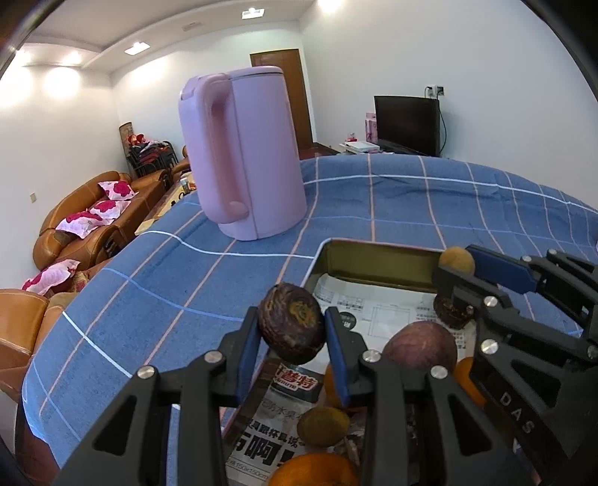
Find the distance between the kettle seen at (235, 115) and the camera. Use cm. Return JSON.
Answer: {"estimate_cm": 20.2}
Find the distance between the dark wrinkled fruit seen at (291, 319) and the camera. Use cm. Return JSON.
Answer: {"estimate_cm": 10.2}
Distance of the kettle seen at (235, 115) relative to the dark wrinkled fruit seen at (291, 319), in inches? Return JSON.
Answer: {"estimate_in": 8.3}
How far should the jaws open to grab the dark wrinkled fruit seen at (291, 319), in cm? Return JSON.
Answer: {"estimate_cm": 3.7}
